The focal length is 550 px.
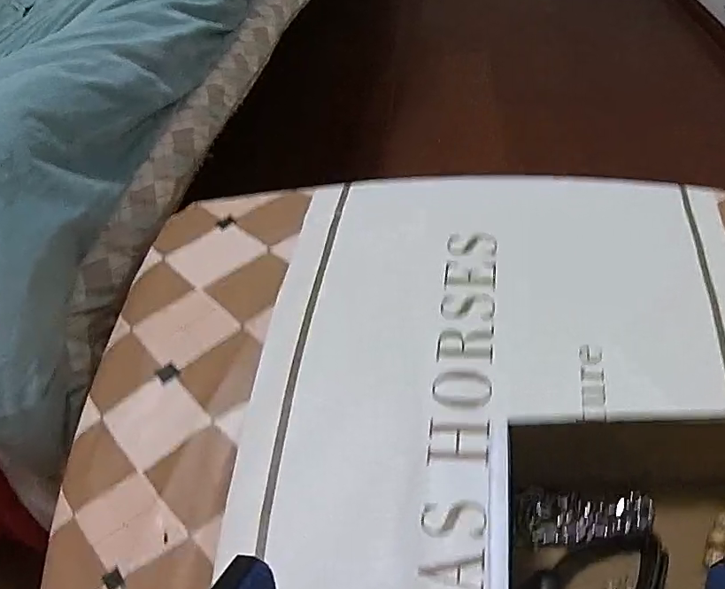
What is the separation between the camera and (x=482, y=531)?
0.210 meters

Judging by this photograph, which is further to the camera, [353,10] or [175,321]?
[353,10]

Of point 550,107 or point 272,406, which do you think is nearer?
point 272,406

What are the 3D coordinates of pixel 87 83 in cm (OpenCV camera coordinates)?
(-23.0, -17.9, 38.1)

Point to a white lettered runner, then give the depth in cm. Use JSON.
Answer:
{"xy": [395, 423], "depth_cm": 25.2}

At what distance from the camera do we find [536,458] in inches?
7.23

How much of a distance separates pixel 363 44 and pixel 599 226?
1.473 metres

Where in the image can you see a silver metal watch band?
(585, 516)

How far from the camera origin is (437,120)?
47.73 inches

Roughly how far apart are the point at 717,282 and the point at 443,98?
1113mm

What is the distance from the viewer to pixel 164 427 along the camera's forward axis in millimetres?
282

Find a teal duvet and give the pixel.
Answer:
(23, 140)

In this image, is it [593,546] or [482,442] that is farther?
[482,442]

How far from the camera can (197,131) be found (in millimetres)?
543

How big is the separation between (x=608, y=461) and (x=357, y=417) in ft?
0.402

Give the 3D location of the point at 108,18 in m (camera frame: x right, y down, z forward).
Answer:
(-0.266, -0.284, 0.453)

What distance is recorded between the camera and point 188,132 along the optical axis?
530mm

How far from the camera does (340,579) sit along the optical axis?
21.0 cm

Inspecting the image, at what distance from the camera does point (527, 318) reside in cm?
27.4

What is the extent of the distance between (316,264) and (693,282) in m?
0.222
